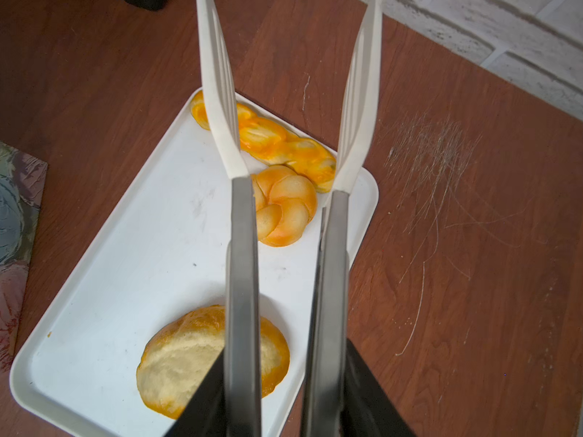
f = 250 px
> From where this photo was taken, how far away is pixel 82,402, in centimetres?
24.9 centimetres.
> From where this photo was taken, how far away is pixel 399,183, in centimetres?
33.4 centimetres.
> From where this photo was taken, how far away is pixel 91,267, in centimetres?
26.7 centimetres.
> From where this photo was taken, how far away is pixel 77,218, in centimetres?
27.4 centimetres.
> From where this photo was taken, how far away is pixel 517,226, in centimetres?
35.1 centimetres.
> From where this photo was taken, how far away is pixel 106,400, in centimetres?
25.2 centimetres.
